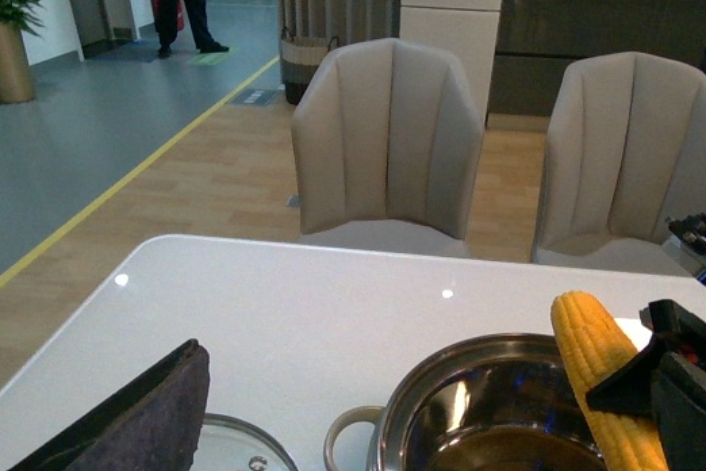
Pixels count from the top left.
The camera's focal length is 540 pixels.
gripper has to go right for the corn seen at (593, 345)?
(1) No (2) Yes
(2)
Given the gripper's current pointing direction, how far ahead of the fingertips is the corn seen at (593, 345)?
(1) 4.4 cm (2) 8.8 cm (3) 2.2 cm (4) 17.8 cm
(4)
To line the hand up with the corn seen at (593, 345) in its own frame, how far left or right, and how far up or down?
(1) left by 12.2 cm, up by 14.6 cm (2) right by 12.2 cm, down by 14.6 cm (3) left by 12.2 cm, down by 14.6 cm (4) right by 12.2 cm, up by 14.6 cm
(2)
